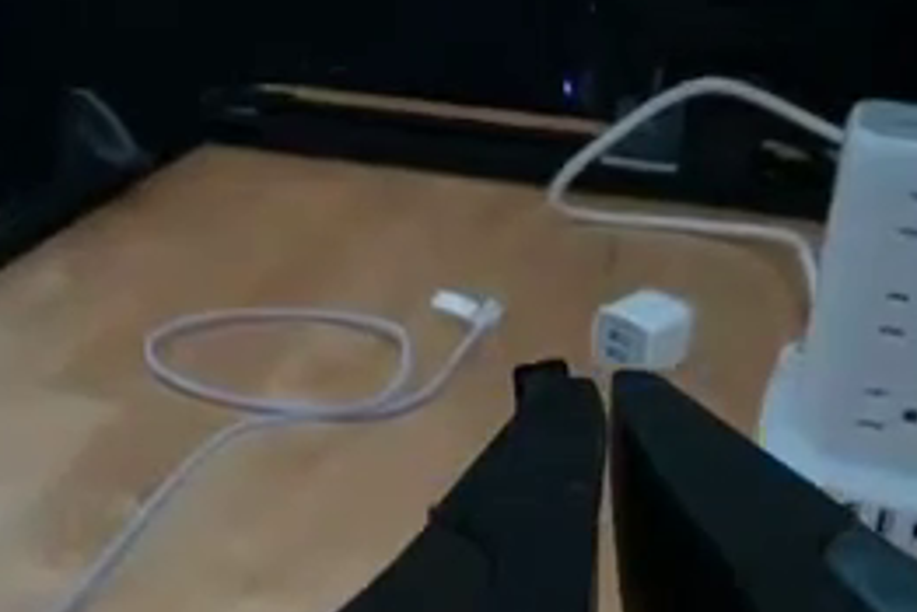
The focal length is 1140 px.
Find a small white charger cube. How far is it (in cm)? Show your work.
Location: (645, 319)
Edge pixels: (593, 330), (691, 330)
Apparent size = 691 − 593 = 98 px
Real size ≈ 4.6 cm
Distance from the camera = focal length × real size / apparent size = 1140 × 4.6 / 98 = 53.5 cm
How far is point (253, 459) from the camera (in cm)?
43.7
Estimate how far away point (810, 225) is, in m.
0.76
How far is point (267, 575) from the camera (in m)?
0.37
